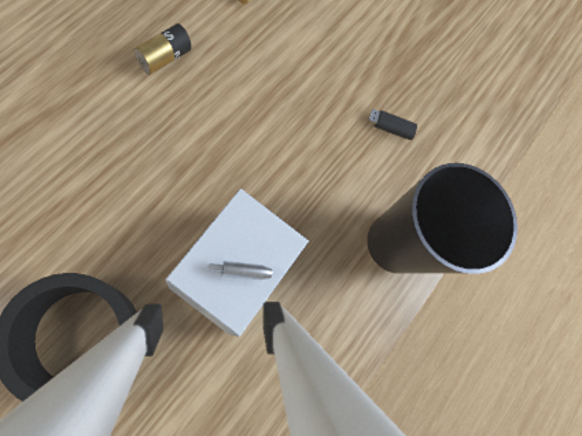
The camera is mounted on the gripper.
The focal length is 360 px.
(1) the battery seen at column 162, row 48 further than 32 in from cam
(yes/no)
Solution: no
(2) From the camera, how far is the cup seen at column 448, row 222, in inches? A rough figure will do.
Solution: approx. 14 in
(3) what depth is the box seen at column 236, row 243 at
(Unit: inches) A rough figure will do.
Solution: approx. 10 in
(4) what is distance of the plug seen at column 242, row 270 to the camera
(Unit: inches) A rough figure will do.
Solution: approx. 10 in
(5) Compare the depth of the spot at pixel column 423, row 93 and the spot at pixel column 55, row 342. Which is farther?
Solution: the spot at pixel column 423, row 93
(6) I need to know which is nearer the camera, the spot at pixel column 497, row 402 or the spot at pixel column 374, row 258.
Solution: the spot at pixel column 374, row 258
(7) How long would a straight line from the box seen at column 236, row 243 to the cup seen at column 448, row 222 be, in inches? A rough figure will do.
Solution: approx. 8 in
(8) i need the depth for the spot at pixel column 11, row 73
(Unit: inches) A rough figure will do.
Solution: approx. 12 in
